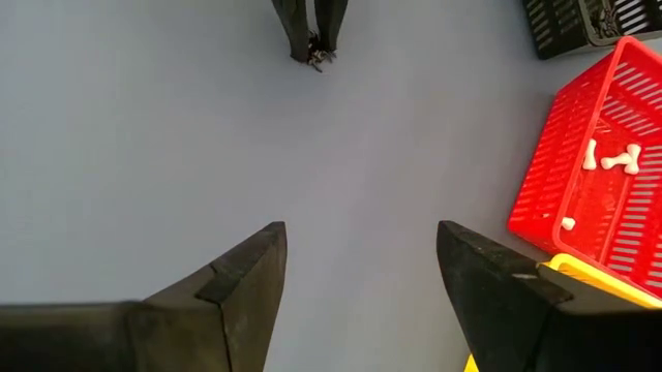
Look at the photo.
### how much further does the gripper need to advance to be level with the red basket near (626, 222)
13.8 centimeters

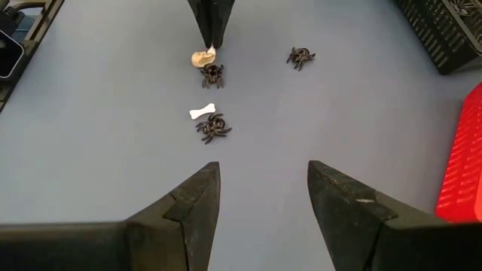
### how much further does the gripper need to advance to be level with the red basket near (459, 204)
4.6 centimeters

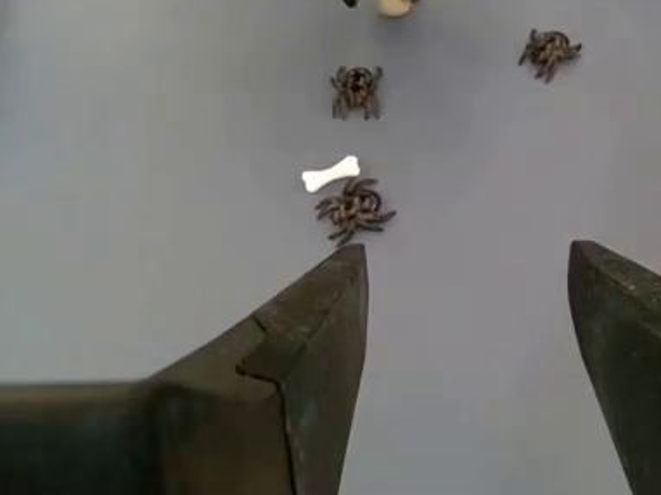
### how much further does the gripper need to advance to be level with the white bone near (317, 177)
13.6 centimeters

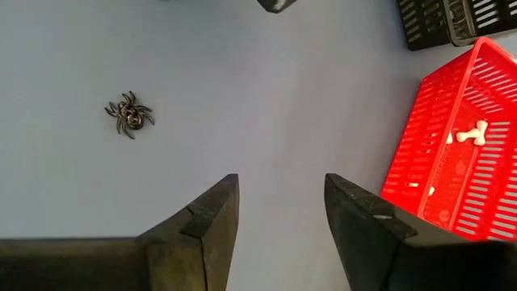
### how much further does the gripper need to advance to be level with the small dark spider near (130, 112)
8.9 centimeters

